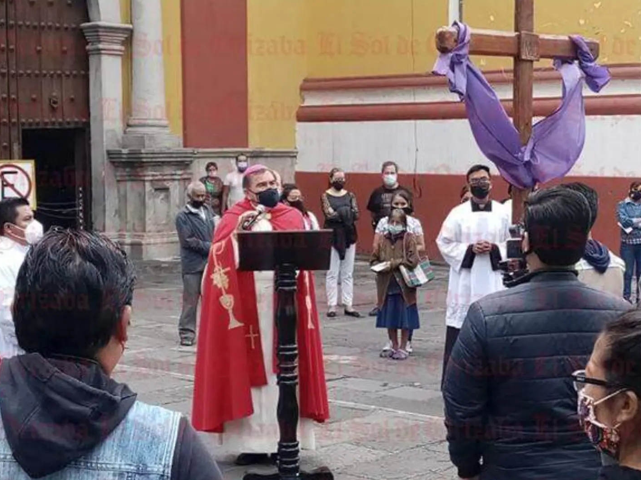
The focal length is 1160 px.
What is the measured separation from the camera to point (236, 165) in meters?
19.1

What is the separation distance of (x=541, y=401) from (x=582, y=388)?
1058 millimetres

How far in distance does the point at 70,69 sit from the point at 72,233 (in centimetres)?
1632

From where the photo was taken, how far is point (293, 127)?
20793 mm

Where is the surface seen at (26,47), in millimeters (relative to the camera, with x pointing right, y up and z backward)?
(-4395, 2880, -17329)

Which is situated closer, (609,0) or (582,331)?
(582,331)

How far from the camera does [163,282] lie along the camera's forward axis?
1659cm

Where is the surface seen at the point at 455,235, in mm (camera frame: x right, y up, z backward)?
(1001, 32, -8652)

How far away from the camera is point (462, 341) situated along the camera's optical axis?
3.64 metres

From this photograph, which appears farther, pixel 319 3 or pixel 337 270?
pixel 319 3

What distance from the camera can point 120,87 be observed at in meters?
18.3

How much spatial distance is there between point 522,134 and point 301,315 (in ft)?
5.50

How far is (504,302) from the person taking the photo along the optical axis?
3.63m

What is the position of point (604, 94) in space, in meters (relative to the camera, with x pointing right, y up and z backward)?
(4.04, 2.08, -16.59)

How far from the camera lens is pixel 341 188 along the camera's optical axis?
14.1 m

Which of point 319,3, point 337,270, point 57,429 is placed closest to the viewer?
point 57,429

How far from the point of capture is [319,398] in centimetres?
669

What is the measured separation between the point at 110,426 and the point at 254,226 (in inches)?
189

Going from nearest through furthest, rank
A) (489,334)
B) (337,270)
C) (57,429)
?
(57,429) → (489,334) → (337,270)

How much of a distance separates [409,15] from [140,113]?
15.5 ft

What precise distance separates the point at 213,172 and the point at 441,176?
3642mm

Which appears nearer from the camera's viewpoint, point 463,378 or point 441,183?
point 463,378

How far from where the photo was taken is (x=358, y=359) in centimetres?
1057
